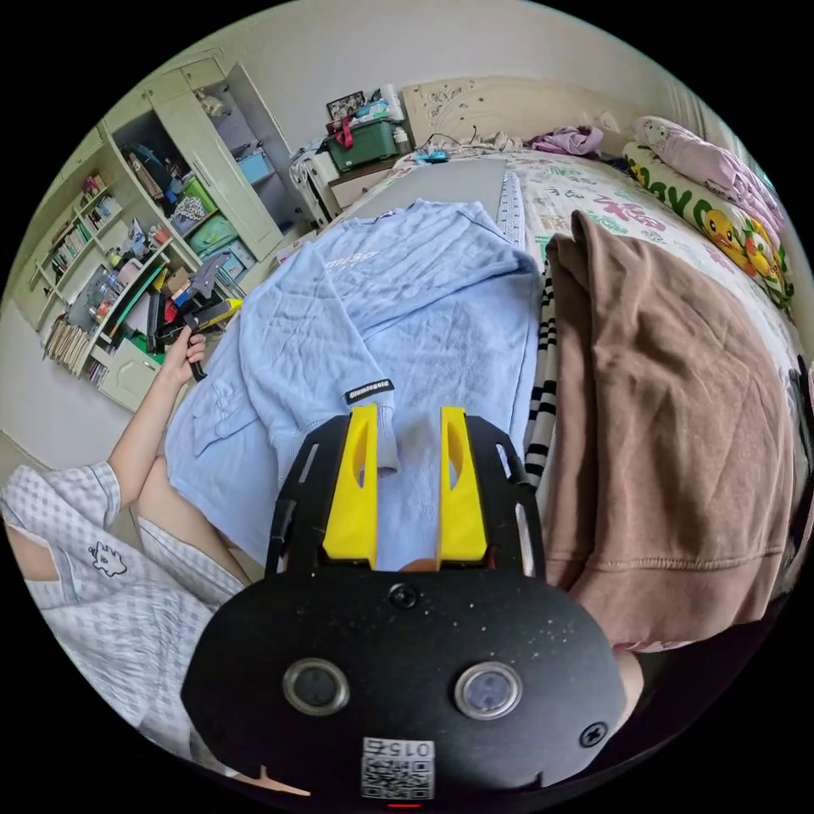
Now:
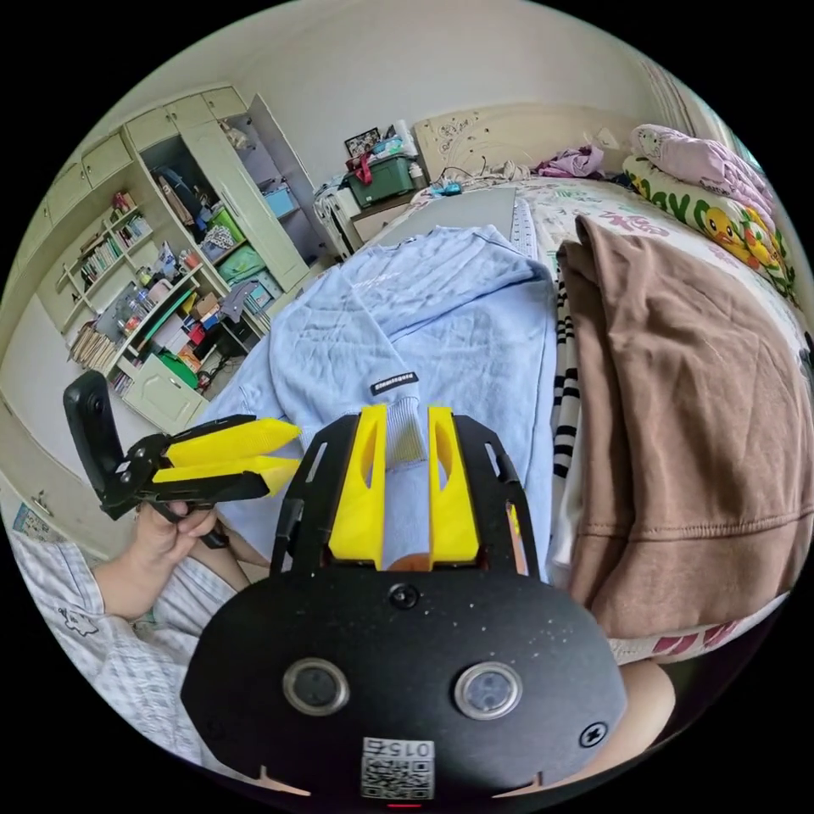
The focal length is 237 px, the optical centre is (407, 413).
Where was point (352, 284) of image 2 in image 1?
[325, 263]
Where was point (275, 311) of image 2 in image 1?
[246, 286]
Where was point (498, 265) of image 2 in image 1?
[482, 252]
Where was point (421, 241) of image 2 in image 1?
[401, 215]
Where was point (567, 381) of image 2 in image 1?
[545, 395]
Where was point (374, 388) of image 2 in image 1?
[348, 396]
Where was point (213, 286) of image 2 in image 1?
[183, 260]
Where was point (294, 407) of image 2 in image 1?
[270, 411]
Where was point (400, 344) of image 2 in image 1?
[373, 343]
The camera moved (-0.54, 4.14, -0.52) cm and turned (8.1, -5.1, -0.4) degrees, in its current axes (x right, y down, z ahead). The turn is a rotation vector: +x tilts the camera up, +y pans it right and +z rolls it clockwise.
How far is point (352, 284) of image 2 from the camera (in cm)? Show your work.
Same point in image 1: (325, 263)
Lens distortion: too large to triangulate
Depth by eye: about 48.6 cm
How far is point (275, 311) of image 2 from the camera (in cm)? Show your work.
Same point in image 1: (246, 286)
Lens distortion: too large to triangulate
Depth by eye: about 197.5 cm
